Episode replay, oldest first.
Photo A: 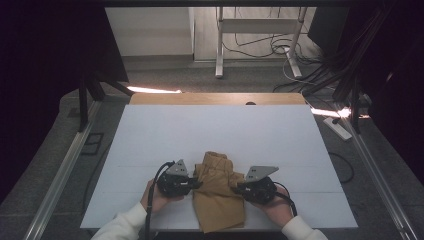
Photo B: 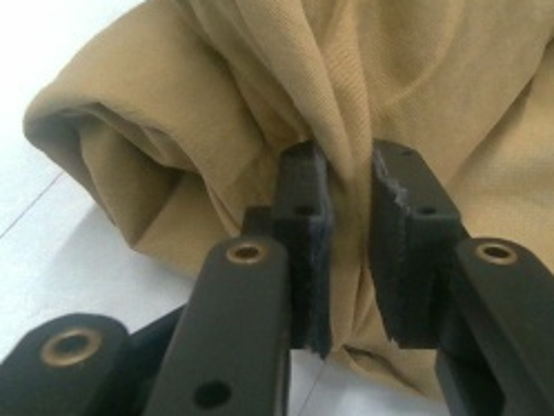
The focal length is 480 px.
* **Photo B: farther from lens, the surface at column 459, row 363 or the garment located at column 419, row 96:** garment located at column 419, row 96
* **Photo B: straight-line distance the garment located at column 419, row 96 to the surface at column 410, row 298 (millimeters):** 55
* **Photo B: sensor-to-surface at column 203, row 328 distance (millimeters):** 61
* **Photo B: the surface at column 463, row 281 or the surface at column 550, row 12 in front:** surface at column 463, row 281
